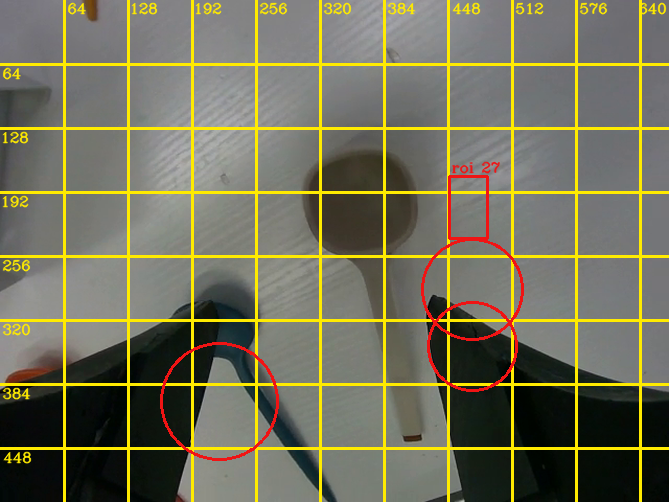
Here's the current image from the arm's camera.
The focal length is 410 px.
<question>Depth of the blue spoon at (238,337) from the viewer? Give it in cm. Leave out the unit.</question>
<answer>22.0</answer>
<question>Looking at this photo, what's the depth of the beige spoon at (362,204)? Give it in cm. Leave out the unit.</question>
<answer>17.3</answer>
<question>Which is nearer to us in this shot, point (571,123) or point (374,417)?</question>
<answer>point (571,123)</answer>
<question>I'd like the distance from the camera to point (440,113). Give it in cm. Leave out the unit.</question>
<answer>17.5</answer>
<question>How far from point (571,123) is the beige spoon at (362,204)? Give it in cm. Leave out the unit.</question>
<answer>9.5</answer>
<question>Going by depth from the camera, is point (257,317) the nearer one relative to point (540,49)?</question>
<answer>No.</answer>
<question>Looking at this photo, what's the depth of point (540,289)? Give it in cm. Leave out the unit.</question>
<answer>20.4</answer>
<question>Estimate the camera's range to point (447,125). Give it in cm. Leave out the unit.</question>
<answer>17.7</answer>
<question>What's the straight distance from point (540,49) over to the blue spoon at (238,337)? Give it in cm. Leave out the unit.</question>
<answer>19.2</answer>
